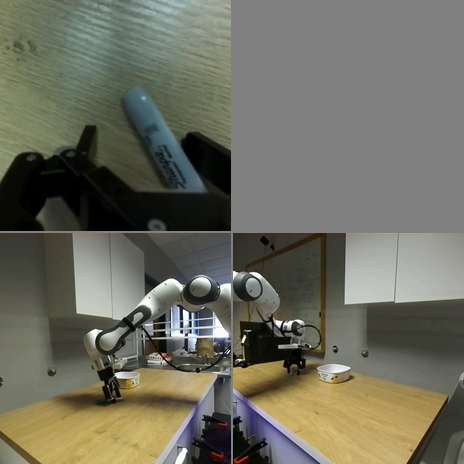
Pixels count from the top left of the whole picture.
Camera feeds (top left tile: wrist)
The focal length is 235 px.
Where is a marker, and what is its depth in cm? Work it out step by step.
Pixel: (164, 141)
Edge pixels: (149, 151), (174, 136)
Span in pixels = sqrt((174 - 149)^2 + (151 - 136)^2) = 29 px
Physical span: about 1.8 cm
Distance = focal length * physical span / span in pixels = 235 * 1.8 / 29 = 14.6 cm
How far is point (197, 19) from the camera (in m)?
0.158
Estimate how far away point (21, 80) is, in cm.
16.9
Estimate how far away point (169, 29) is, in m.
0.160
